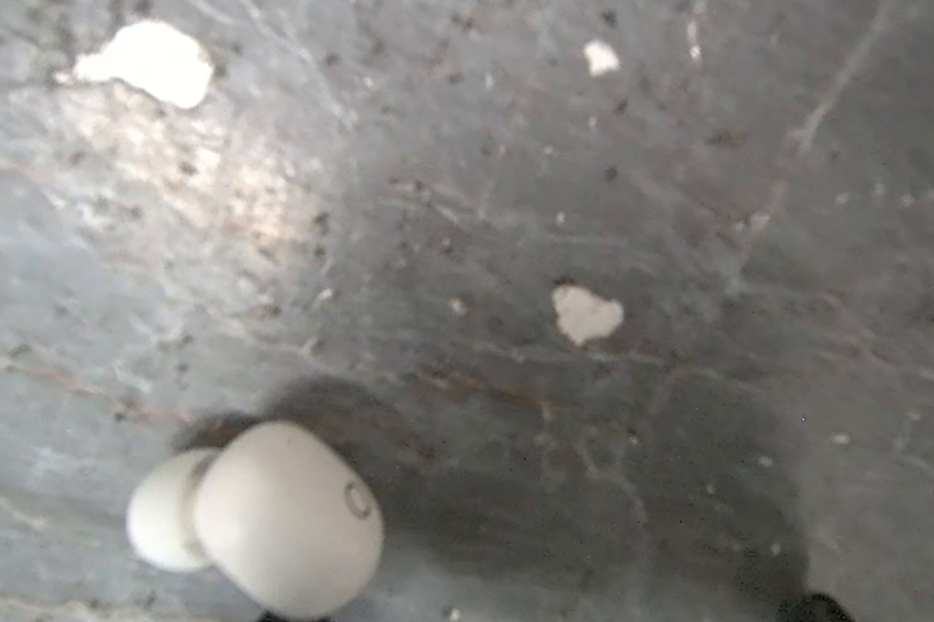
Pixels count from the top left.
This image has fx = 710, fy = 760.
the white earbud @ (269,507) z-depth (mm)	75
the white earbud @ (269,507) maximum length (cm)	3
